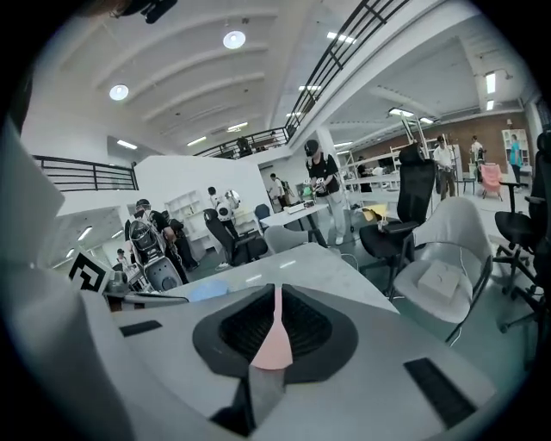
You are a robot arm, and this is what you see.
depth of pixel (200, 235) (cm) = 336.6
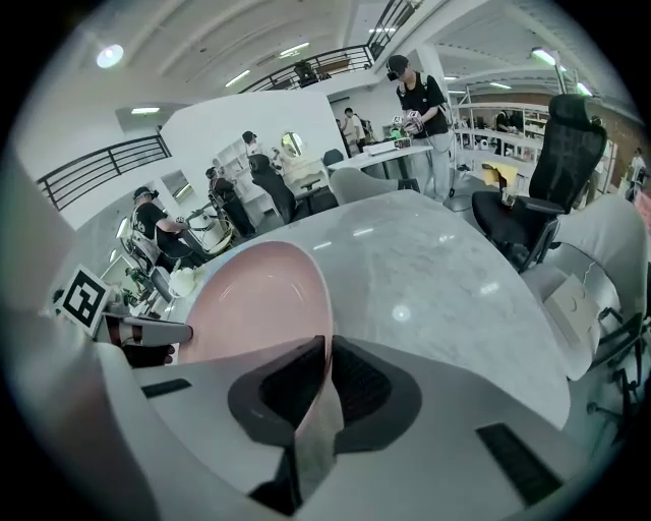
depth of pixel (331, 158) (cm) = 285.1
